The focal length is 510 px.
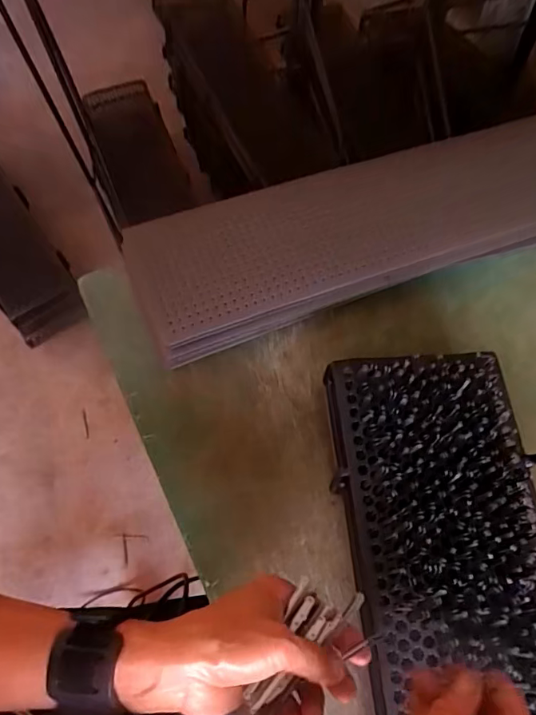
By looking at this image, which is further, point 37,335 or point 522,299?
point 37,335

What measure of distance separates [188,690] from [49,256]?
40.05 inches

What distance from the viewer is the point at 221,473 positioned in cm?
43.7

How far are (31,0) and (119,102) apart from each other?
57.2 centimetres

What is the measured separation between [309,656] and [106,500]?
0.821 meters

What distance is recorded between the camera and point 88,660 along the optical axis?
0.253 meters

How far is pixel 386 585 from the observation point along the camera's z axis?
1.087 ft

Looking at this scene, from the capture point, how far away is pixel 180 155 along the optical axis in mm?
1419

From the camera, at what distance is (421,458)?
1.186 ft

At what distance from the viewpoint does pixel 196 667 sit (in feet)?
0.827

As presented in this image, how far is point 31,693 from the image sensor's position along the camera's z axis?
10.30 inches

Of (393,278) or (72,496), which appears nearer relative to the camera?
(393,278)

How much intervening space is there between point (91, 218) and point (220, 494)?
1263 millimetres

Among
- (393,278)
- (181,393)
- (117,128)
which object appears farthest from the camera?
(117,128)

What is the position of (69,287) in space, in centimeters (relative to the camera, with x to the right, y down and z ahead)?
(-38.6, -12.8, 106.9)

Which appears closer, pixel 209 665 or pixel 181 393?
pixel 209 665

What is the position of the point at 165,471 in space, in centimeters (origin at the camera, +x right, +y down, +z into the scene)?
(-8.6, 9.9, 43.3)

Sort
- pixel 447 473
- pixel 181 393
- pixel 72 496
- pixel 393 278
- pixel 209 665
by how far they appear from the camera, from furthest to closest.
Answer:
pixel 72 496 > pixel 393 278 > pixel 181 393 > pixel 447 473 > pixel 209 665

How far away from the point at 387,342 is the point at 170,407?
0.223 meters

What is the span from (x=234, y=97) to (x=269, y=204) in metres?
0.765

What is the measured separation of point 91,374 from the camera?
44.23 inches

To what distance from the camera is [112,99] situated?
134.7cm

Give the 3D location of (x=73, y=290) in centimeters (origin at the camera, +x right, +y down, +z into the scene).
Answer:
(-37.9, -12.3, 106.6)
